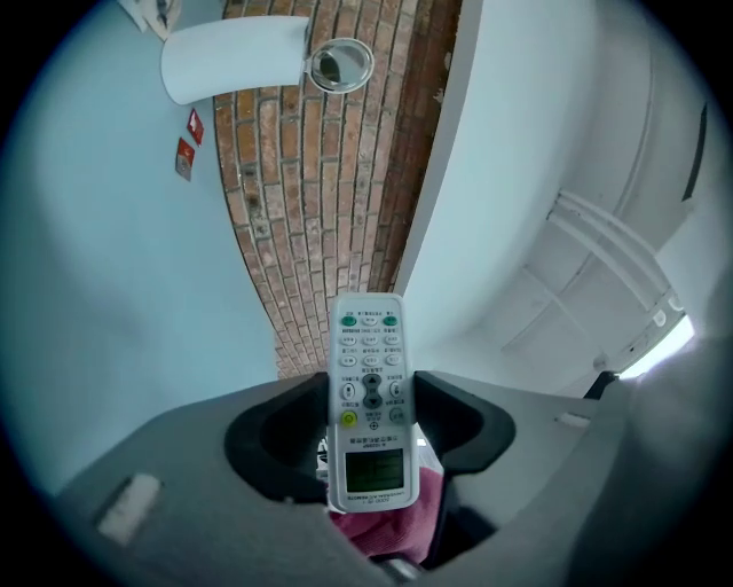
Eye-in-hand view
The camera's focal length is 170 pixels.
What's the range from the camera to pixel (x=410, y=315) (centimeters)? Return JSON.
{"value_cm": 108.6}

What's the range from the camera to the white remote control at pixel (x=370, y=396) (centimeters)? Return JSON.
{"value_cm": 6.5}

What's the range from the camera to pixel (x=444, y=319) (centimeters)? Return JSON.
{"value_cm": 144.8}

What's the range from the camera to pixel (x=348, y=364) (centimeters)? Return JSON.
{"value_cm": 6.9}

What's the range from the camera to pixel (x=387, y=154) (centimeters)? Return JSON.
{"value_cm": 49.5}

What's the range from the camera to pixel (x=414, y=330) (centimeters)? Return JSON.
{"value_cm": 130.2}

